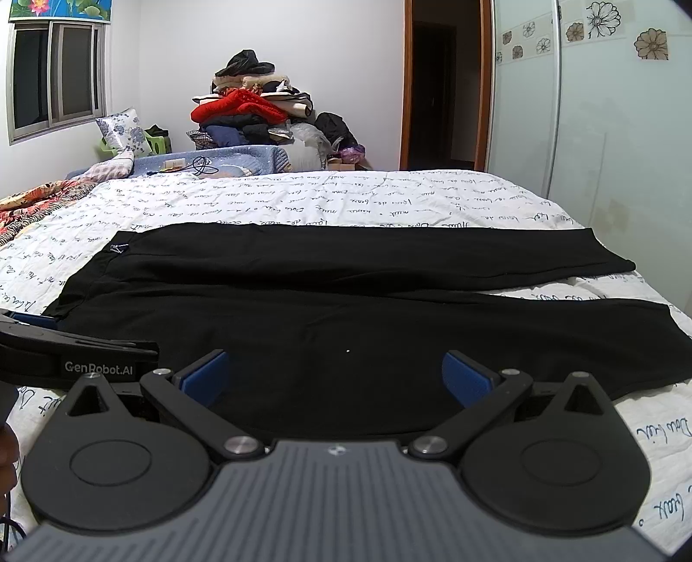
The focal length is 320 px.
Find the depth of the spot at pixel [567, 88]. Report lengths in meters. 0.71 m.
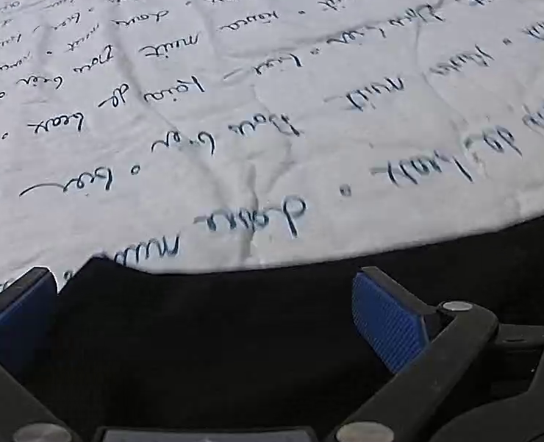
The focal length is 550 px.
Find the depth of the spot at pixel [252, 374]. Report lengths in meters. 0.16 m.
